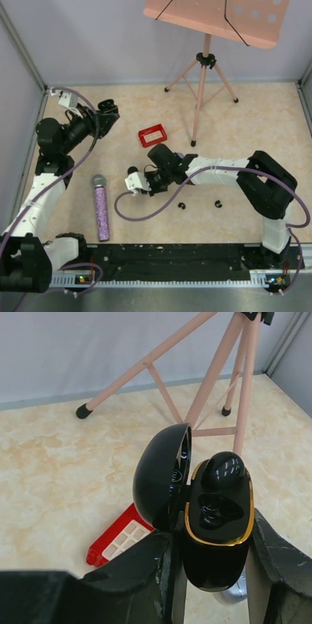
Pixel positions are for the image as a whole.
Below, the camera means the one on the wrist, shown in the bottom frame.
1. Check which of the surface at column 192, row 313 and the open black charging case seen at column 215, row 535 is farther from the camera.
The surface at column 192, row 313.
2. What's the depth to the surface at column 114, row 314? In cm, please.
About 57.6 centimeters.
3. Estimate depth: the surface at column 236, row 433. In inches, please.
About 18.0 inches.
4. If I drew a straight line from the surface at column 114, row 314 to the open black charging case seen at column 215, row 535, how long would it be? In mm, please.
About 559 millimeters.
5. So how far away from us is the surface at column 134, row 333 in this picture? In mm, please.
About 628 millimeters.
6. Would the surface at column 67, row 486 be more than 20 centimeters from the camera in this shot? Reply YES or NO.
YES.
